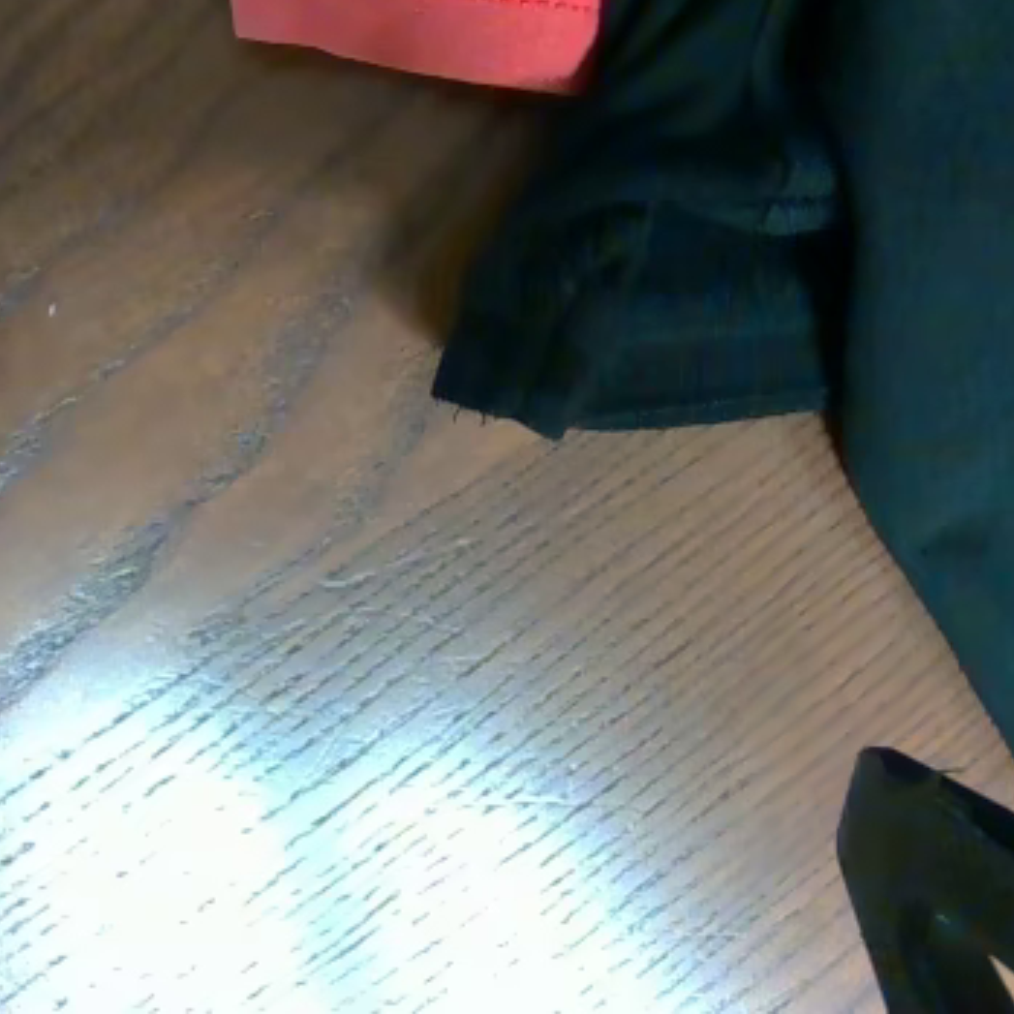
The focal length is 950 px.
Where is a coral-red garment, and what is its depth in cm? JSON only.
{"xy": [472, 24], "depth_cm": 14.0}
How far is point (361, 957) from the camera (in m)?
0.185
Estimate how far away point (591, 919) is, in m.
0.193
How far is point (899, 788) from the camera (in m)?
0.084
